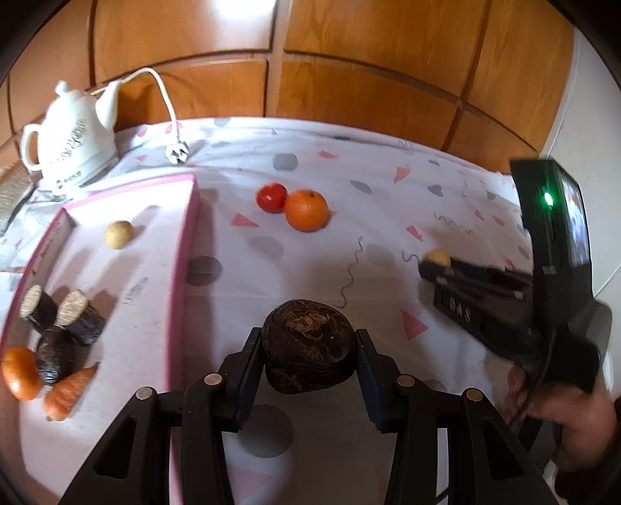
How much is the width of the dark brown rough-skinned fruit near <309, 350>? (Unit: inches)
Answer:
around 1.7 in
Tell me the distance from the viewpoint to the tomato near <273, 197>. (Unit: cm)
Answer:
around 21.8 cm
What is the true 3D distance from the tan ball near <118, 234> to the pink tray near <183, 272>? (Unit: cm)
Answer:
around 8.4 cm
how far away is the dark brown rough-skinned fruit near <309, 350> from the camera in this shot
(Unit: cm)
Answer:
around 9.9 cm
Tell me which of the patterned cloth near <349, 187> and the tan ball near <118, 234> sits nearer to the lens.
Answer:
the tan ball
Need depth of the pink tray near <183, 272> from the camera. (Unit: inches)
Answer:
around 5.9 in
